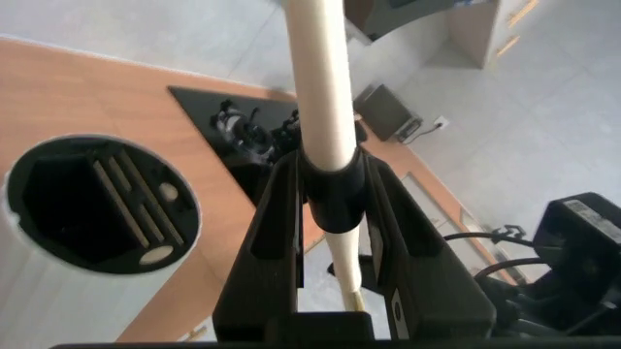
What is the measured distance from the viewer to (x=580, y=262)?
0.217 m

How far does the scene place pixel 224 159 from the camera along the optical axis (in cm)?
72.9

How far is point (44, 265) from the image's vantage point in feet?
0.690

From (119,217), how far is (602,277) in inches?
13.85

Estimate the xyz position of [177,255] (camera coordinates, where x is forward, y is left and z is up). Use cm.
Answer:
(26.8, 11.2, -6.6)

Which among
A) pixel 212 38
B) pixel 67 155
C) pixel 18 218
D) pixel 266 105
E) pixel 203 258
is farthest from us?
pixel 266 105

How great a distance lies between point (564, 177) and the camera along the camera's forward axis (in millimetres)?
1606

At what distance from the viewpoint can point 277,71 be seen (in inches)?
40.54

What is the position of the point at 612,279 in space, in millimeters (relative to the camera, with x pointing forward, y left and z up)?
(202, -197, -66)

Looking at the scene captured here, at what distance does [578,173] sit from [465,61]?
813 millimetres

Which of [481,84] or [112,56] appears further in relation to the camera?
[481,84]

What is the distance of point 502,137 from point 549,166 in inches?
10.67

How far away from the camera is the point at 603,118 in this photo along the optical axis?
1490 millimetres

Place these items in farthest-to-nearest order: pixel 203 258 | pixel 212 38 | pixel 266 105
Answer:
1. pixel 266 105
2. pixel 212 38
3. pixel 203 258

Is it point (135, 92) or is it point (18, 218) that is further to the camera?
point (135, 92)

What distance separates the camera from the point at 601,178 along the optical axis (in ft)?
5.022

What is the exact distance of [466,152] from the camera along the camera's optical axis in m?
1.773

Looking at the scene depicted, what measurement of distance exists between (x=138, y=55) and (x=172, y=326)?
21.33 inches

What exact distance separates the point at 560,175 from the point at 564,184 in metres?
0.048

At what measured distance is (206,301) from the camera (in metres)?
0.490

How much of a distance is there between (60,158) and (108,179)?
0.121 ft

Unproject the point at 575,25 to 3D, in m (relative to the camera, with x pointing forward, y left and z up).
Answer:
(1.497, -1.279, 0.730)

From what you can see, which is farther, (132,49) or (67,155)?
(132,49)
